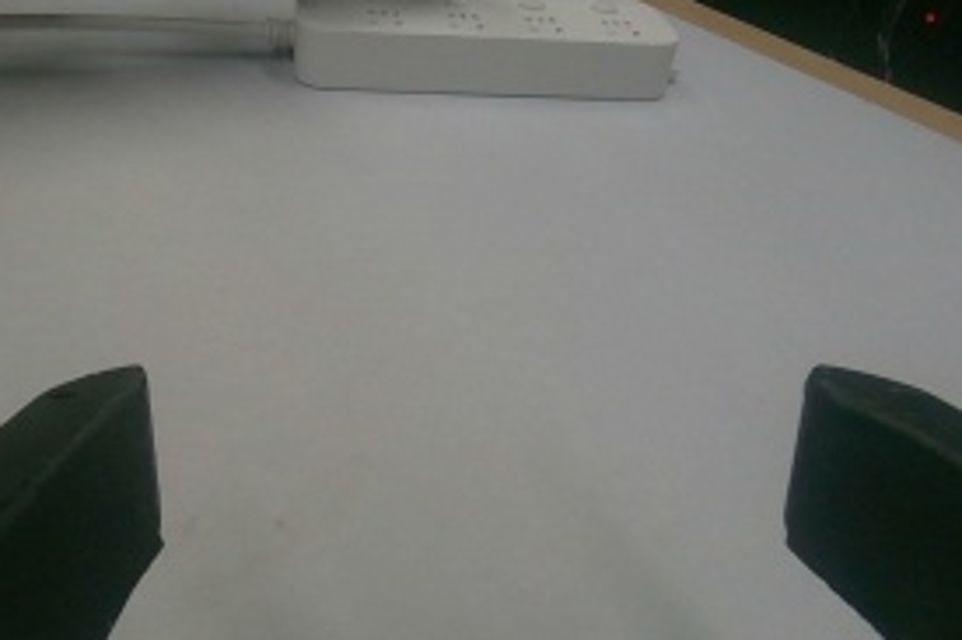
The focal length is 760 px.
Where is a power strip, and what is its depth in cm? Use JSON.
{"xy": [383, 40], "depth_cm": 37.7}
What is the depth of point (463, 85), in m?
0.394
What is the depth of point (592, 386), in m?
0.241
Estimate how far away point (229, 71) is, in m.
0.395
